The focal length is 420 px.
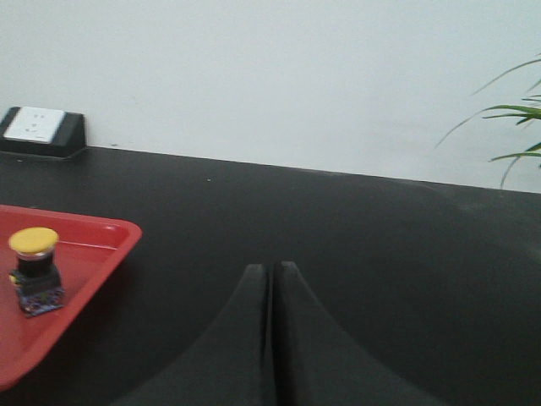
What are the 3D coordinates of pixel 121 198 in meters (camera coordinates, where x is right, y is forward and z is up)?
(-0.237, 0.668, -0.014)

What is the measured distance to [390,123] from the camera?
34.02 inches

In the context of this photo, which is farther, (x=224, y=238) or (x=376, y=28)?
(x=376, y=28)

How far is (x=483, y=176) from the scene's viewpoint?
2.977 ft

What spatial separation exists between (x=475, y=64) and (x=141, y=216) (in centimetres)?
68.6

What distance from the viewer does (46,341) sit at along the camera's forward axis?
1.075 feet

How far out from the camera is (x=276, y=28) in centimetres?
79.7

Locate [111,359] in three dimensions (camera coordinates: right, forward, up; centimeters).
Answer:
(-13.6, 36.0, -14.6)

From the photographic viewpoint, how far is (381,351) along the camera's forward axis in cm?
40.2

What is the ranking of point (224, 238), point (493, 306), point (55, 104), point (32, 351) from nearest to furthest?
point (32, 351) → point (493, 306) → point (224, 238) → point (55, 104)

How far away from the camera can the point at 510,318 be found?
47.1 cm

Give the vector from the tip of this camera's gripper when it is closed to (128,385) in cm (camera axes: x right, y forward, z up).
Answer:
(-11.3, 21.7, -12.7)

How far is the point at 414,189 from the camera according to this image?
83.3 cm

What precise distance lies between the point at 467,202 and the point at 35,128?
2.799 ft

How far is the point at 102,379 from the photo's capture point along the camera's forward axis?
34.0cm

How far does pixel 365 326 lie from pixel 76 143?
0.686 metres

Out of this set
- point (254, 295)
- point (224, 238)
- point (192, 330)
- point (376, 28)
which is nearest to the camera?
point (254, 295)

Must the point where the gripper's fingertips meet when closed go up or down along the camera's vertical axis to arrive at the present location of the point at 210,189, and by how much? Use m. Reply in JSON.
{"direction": "up", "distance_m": 0.031}

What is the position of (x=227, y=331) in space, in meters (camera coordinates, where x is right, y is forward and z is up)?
(-0.008, 0.081, -0.028)

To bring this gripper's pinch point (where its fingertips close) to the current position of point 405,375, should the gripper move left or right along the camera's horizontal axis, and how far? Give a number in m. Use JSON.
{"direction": "right", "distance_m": 0.122}

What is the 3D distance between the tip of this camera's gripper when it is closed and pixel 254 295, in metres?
0.026

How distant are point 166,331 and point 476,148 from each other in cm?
75.6

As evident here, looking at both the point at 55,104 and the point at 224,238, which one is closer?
the point at 224,238

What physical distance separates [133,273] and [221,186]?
30.0 centimetres

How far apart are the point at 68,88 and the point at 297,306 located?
2.953 ft

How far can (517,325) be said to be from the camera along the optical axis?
18.13 inches

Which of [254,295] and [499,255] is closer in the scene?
[254,295]
